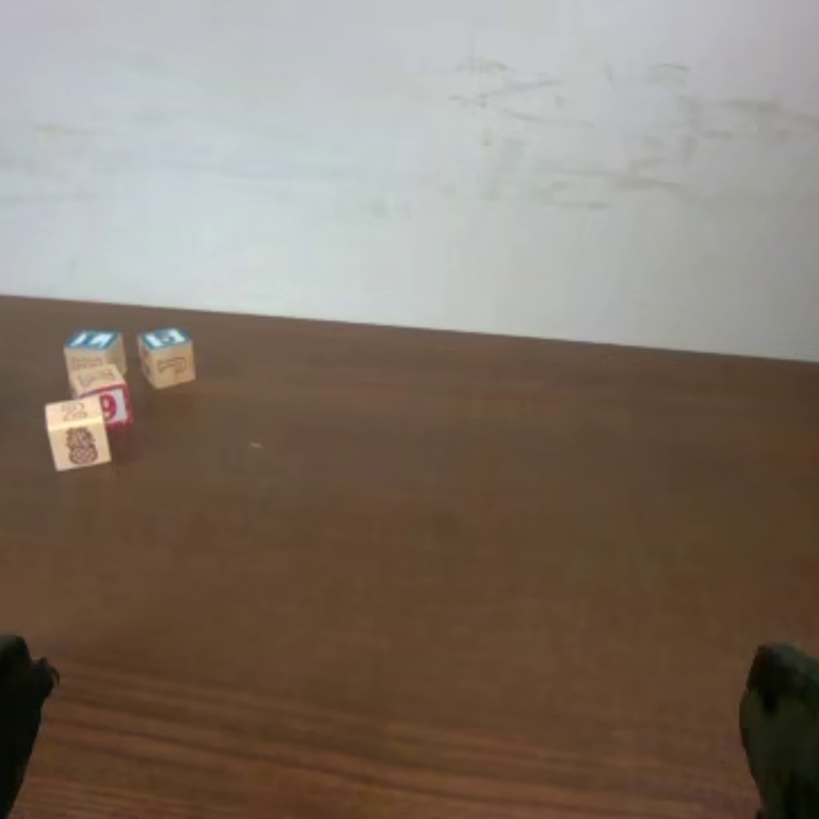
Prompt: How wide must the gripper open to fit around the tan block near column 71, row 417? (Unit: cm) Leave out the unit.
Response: 3.2

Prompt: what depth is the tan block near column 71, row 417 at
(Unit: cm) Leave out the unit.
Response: 42.2

